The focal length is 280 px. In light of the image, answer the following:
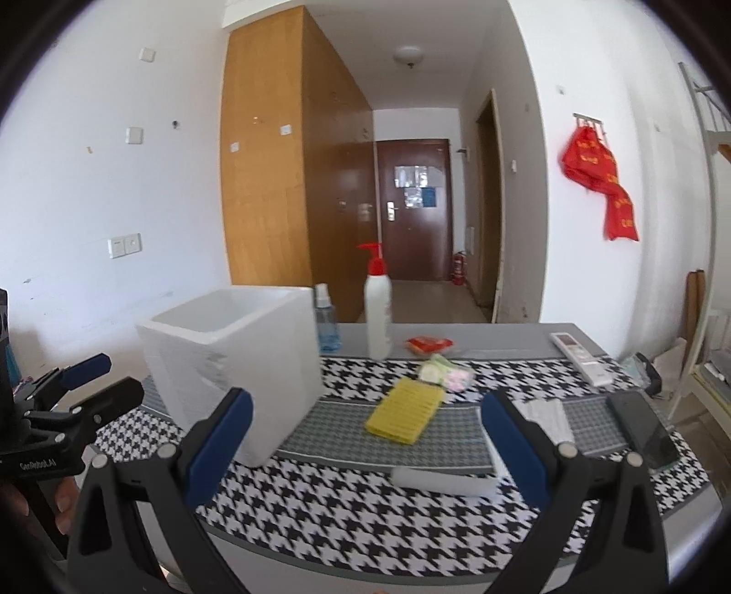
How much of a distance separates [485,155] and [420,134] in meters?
1.433

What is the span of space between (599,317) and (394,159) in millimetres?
3262

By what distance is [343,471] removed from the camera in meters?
0.265

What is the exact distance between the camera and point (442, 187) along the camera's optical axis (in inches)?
137.01

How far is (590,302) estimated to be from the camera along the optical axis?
118.4 centimetres

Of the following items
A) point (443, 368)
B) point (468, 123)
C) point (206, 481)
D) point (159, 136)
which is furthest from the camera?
point (468, 123)

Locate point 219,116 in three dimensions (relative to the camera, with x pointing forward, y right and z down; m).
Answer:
(1.303, -0.949, -1.261)

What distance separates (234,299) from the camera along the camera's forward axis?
393 millimetres

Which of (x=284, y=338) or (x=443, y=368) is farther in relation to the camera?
(x=443, y=368)

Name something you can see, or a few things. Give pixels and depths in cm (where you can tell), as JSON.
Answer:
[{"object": "white roll", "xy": [443, 480], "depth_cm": 23.2}, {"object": "blue spray bottle", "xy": [325, 322], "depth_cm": 52.0}, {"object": "red packet", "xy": [430, 343], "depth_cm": 48.8}, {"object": "phone", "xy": [644, 427]}, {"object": "white pump bottle", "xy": [378, 311], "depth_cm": 45.8}, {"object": "remote", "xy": [580, 357], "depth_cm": 38.5}]

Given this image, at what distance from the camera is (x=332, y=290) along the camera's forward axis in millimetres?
1968

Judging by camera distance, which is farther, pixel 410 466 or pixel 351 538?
pixel 410 466

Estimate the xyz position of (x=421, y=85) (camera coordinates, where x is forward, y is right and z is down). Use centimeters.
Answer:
(241.9, 64.3, -262.4)

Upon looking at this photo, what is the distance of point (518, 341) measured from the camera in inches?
20.24

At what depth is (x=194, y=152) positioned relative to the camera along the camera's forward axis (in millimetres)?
1194

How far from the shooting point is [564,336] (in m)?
0.472

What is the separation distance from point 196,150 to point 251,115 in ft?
1.294

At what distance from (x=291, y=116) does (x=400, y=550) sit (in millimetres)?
1757
